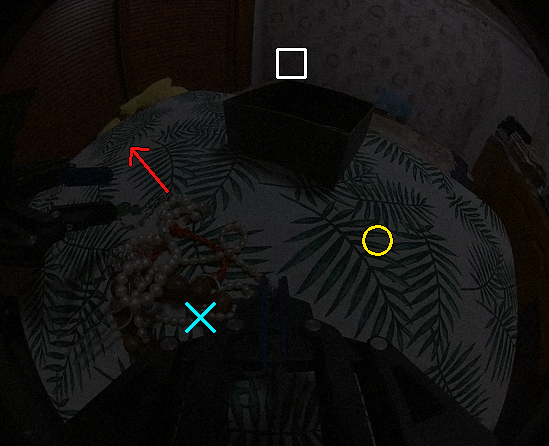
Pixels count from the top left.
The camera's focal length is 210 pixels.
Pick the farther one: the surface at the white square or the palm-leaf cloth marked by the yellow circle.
The surface at the white square
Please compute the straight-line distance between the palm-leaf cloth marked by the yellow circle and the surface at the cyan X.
Around 140 millimeters
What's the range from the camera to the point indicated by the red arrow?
Around 231 millimeters
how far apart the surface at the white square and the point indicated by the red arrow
Around 2126 millimeters
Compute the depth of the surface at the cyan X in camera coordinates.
Around 113 millimeters
